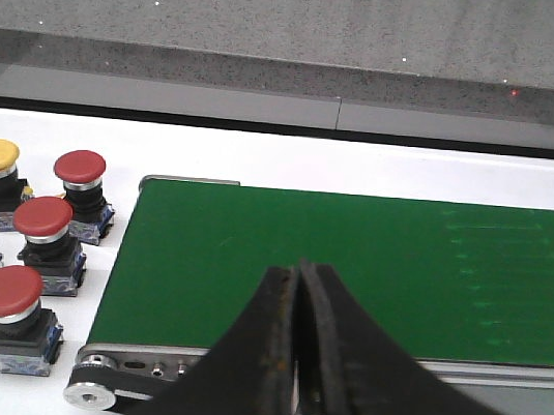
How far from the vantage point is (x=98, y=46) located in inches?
21.05

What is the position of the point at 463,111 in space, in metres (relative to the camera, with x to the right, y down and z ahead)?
(0.213, -0.110, 0.570)

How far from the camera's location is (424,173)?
56.6 cm

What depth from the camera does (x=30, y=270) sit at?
0.33 metres

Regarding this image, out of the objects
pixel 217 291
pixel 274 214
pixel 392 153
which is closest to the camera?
pixel 217 291

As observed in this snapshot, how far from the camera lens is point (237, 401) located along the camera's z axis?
0.211 feet

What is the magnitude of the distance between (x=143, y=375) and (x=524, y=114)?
489 mm

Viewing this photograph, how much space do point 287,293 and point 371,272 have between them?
10.36 inches

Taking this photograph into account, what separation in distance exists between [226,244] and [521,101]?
0.39 meters

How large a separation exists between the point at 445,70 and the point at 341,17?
0.543 ft

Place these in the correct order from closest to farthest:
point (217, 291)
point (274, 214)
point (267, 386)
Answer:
point (267, 386) → point (217, 291) → point (274, 214)

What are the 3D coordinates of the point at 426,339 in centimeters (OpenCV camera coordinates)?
(9.3, 8.3, 32.0)

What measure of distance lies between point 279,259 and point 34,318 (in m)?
0.16

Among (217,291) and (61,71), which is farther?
(61,71)

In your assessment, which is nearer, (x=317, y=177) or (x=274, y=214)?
(x=274, y=214)

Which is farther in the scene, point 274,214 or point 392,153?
point 392,153

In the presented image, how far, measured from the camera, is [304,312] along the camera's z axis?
0.11 metres

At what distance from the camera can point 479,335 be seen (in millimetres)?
325

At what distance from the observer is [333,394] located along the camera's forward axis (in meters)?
0.07

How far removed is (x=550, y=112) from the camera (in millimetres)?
563

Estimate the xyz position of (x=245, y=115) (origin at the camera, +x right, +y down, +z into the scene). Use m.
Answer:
(-0.036, -0.108, 0.593)

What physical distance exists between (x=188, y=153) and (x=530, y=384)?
38.4 centimetres

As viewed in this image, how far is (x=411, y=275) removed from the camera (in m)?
0.36
